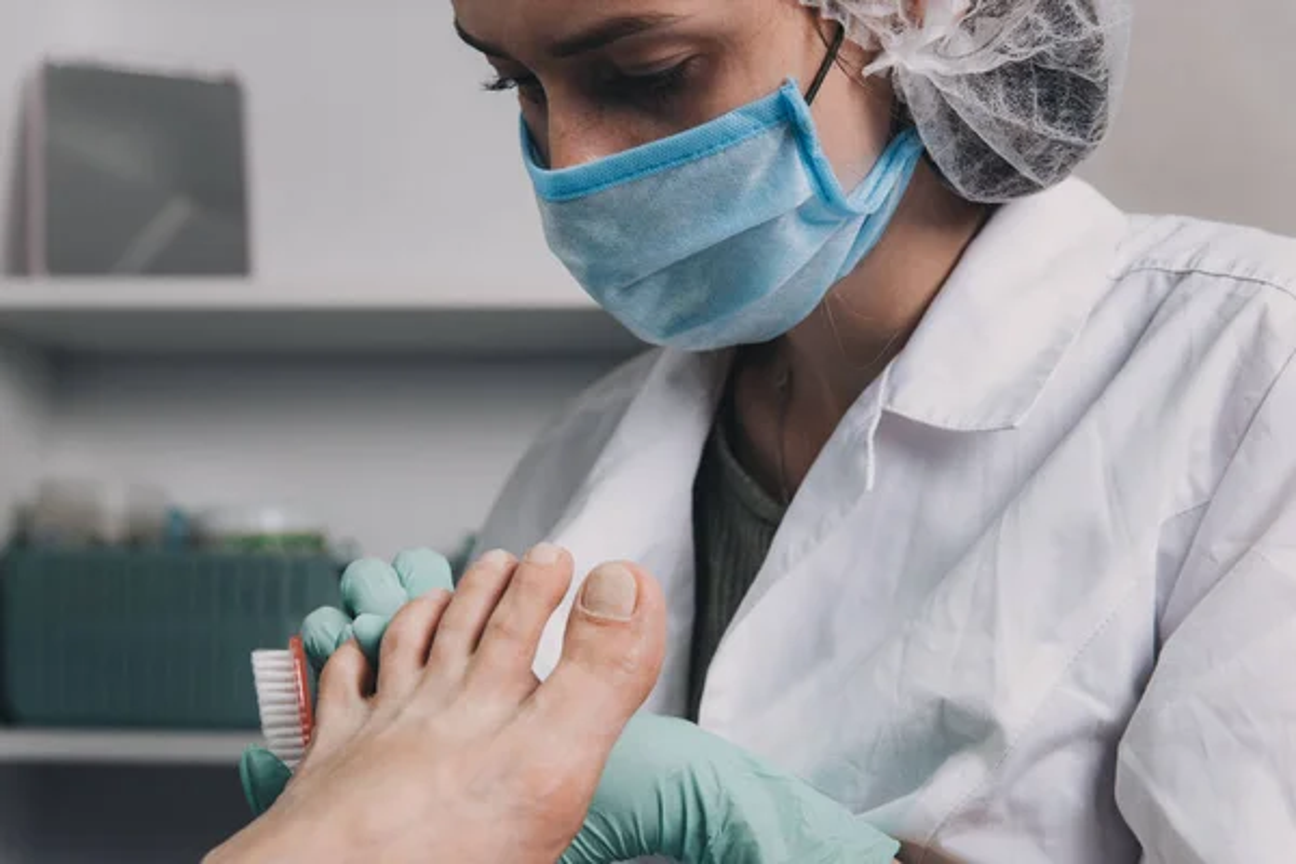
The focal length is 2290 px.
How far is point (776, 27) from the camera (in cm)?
84.1
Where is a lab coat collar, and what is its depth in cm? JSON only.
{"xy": [1009, 312], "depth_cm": 89.6}
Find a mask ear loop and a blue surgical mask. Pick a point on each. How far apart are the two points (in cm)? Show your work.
Mask ear loop: at (826, 65), depth ≈ 85.3 cm
Blue surgical mask: at (718, 225), depth ≈ 86.0 cm
Gap across the image ≈ 7.1 cm
Depth gap = 86.0 - 85.3 = 0.7 cm
Distance = √(gap across the image² + depth gap²) = √(7.1² + 0.7²) = 7.1 cm
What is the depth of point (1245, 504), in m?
0.80
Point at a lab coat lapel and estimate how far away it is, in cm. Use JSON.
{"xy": [649, 504], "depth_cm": 96.9}
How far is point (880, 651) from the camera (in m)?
0.85
